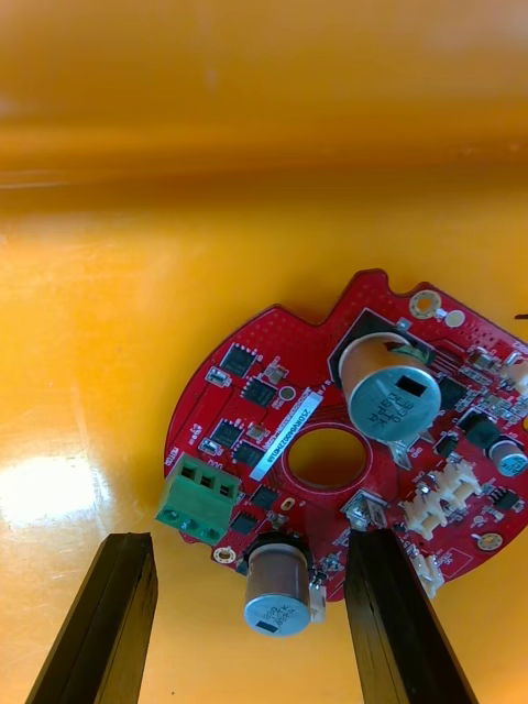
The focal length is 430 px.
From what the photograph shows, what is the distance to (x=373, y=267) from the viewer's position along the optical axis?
0.305 feet

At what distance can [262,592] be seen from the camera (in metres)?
0.102

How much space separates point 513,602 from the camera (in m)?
0.145

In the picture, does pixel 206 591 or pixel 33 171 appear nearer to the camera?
pixel 33 171

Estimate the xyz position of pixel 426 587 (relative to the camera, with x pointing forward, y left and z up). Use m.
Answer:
(0.111, -0.045, -0.064)

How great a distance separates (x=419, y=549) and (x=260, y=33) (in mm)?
123

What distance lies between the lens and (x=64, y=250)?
0.281 feet

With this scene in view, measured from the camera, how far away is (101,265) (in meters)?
0.088

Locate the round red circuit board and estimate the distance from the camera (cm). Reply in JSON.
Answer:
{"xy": [265, 384], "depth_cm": 9.7}

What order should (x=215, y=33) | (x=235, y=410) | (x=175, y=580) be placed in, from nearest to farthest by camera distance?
(x=215, y=33)
(x=235, y=410)
(x=175, y=580)

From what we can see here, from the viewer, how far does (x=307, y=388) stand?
98 millimetres

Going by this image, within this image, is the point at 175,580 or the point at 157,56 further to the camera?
the point at 175,580

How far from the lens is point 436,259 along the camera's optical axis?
94mm

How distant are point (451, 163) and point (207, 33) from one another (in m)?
0.053

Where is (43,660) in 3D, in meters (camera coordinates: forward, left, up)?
(0.132, 0.065, -0.098)

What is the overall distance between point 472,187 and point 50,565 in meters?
0.140

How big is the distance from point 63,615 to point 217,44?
15.0 cm

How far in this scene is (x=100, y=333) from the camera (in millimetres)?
93
